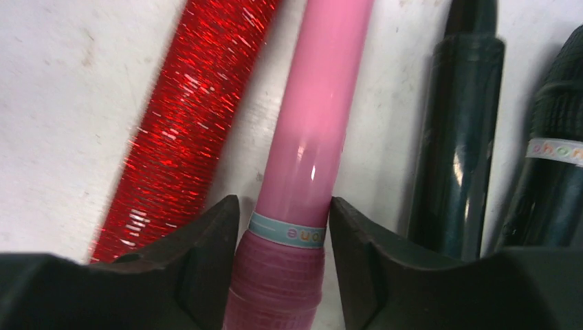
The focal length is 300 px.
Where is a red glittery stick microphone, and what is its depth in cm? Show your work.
Pixel: (177, 142)
Edges: (144, 116), (222, 144)
Span in pixels = sqrt((222 - 144)^2 + (144 - 116)^2) = 83 px
Physical span ≈ 3.4 cm
Depth = focal length * physical span / span in pixels = 300 * 3.4 / 83 = 12.3 cm
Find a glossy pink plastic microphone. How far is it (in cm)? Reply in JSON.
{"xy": [278, 268], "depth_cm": 12.3}
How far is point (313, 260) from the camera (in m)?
0.129
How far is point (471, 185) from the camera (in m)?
0.132
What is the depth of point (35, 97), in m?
0.155
